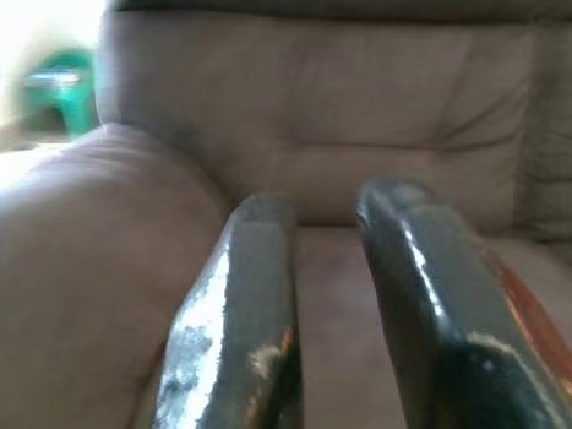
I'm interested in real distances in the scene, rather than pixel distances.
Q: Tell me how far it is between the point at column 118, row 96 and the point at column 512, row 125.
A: roughly 64.0 centimetres
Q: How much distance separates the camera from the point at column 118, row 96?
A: roughly 78.6 centimetres
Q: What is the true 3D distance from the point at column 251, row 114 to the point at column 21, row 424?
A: roughly 54.7 centimetres
